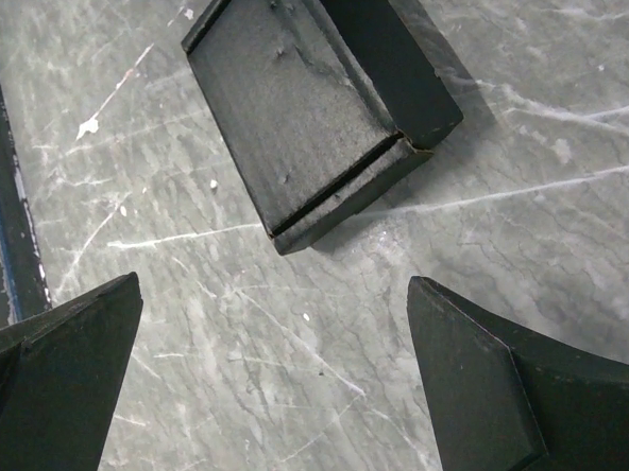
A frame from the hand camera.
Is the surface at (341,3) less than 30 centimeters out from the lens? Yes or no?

yes

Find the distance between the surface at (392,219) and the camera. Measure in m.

0.211 meters

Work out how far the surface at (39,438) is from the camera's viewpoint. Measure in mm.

88 millimeters

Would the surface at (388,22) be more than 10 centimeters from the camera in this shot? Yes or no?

yes

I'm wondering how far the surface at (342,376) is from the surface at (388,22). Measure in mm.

161 millimeters

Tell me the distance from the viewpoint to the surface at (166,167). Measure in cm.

30.1 centimeters

